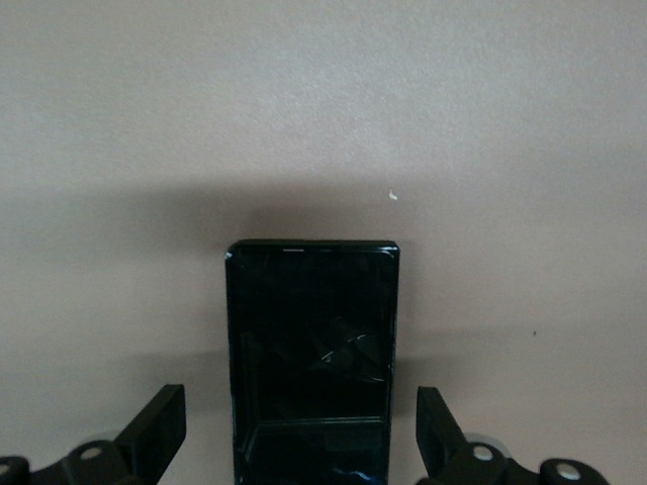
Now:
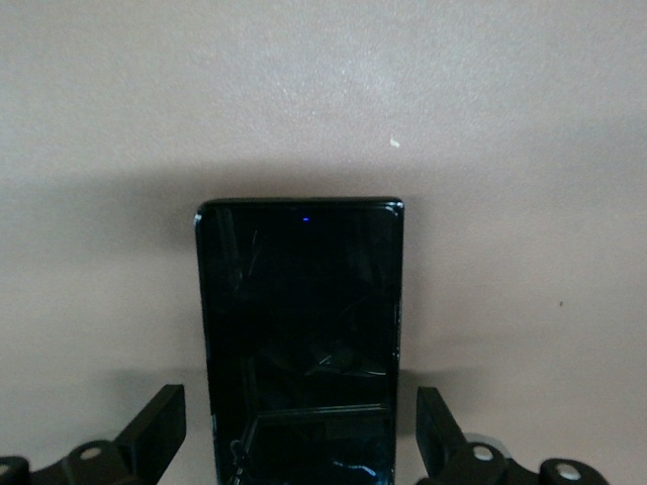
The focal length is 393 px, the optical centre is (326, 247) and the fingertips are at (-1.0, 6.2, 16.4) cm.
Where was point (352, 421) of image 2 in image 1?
[350, 434]
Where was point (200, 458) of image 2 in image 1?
[222, 441]
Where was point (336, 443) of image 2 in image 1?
[335, 453]
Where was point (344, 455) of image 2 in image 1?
[343, 460]
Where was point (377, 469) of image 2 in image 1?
[372, 474]
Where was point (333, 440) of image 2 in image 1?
[332, 451]
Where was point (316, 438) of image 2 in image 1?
[316, 448]
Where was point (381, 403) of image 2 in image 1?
[380, 416]
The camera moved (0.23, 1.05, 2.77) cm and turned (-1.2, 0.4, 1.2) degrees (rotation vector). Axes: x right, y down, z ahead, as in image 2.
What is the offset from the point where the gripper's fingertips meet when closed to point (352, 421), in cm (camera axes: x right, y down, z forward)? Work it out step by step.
Same point in image 1: (350, 434)
Lens distortion: small
Corrected for the turn = (350, 434) rotated by (1.2, -0.4, -1.2) degrees = (351, 423)
Disparity in y = 423 - 421 = 2 px, too small to triangulate
Depth by eye: about 14.6 cm
Right of the camera = (x - centre x) * depth / focal length = (352 - 326) * 14.6 / 393 = 1.0 cm
Down from the camera = (y - centre y) * depth / focal length = (421 - 247) * 14.6 / 393 = 6.5 cm
Offset = (right, down, depth) - fingertips = (1.0, 6.5, 14.6) - (-1.0, 6.2, 16.4) = (2.0, 0.3, -1.8) cm
Between the fingers? yes
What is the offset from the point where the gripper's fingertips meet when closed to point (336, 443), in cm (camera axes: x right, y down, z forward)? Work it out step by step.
Same point in image 1: (335, 453)
Lens distortion: small
Corrected for the turn = (335, 453) rotated by (1.2, -0.4, -1.2) degrees = (336, 442)
Disparity in y = 442 - 443 = -1 px, too small to triangulate
Depth by eye: about 14.7 cm
Right of the camera = (x - centre x) * depth / focal length = (336 - 326) * 14.7 / 393 = 0.4 cm
Down from the camera = (y - centre y) * depth / focal length = (443 - 247) * 14.7 / 393 = 7.3 cm
Offset = (right, down, depth) - fingertips = (0.4, 7.3, 14.7) - (-1.0, 6.2, 16.4) = (1.4, 1.1, -1.7) cm
Between the fingers? maybe
